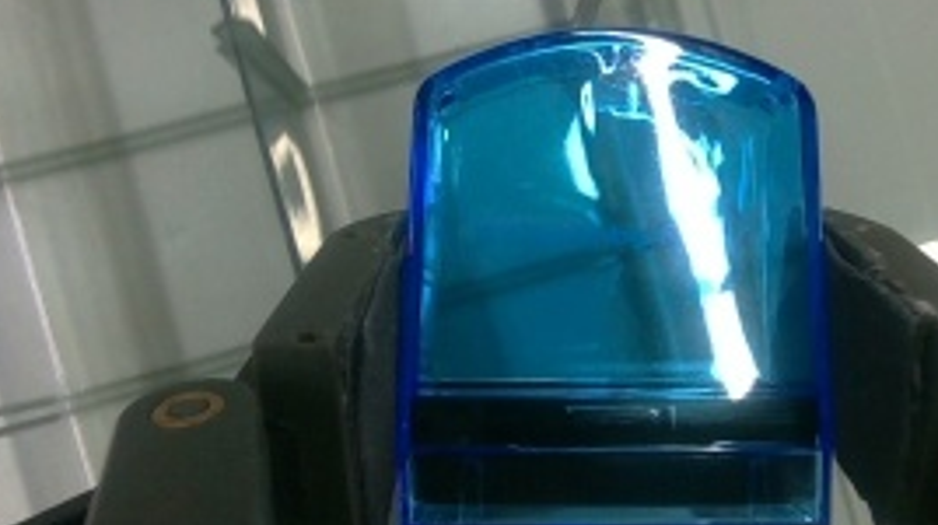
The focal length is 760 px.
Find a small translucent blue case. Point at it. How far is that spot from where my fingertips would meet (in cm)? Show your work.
Where the fingertips would meet: pixel (608, 330), depth ≈ 11.2 cm
Small translucent blue case: pixel (614, 316), depth ≈ 8.9 cm
Ahead = object depth - fingertip depth = 8.9 - 11.2 = -2.3 cm
Right of the fingertips ≈ -0.1 cm
Down from the fingertips ≈ -0.3 cm
Distance = √(ahead² + right² + down²) = √((-2.3)² + (-0.1)² + (-0.3)²) = 2.3 cm
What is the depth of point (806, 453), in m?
0.089
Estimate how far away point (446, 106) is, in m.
0.089
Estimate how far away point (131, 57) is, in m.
0.159
